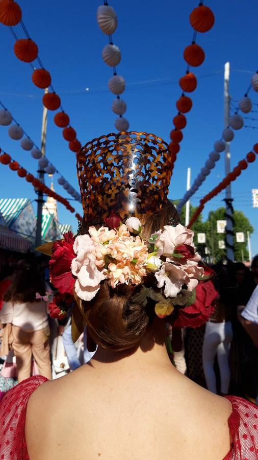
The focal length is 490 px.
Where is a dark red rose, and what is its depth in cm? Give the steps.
Position in the image: (62, 264)
Endpoints: (61, 293), (64, 233)
Size in the image = sqrt((64 - 61)**2 + (293 - 233)**2) = 60 px
Physical size ~ 9.6 cm
Distance = focal length * physical size / size in the image = 490 * 9.6 / 60 = 78.4 cm
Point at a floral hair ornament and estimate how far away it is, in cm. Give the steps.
Position in the image: (133, 267)
Endpoints: (51, 258), (211, 282)
Size in the image = sqrt((211 - 51)**2 + (282 - 258)**2) = 162 px
Physical size ~ 24.8 cm
Distance = focal length * physical size / size in the image = 490 * 24.8 / 162 = 75.0 cm
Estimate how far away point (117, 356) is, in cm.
78.1
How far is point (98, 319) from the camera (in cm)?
75.5
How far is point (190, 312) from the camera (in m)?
0.76
